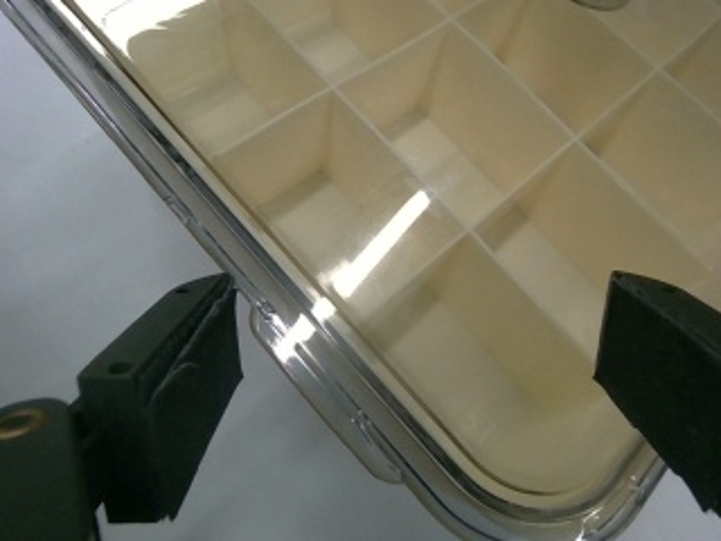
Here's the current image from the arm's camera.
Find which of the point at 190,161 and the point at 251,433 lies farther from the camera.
point at 251,433
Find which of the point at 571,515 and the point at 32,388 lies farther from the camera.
point at 32,388
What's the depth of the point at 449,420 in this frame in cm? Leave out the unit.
17.2
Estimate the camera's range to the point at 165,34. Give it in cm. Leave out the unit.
18.3
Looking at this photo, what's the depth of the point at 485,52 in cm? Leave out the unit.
17.6
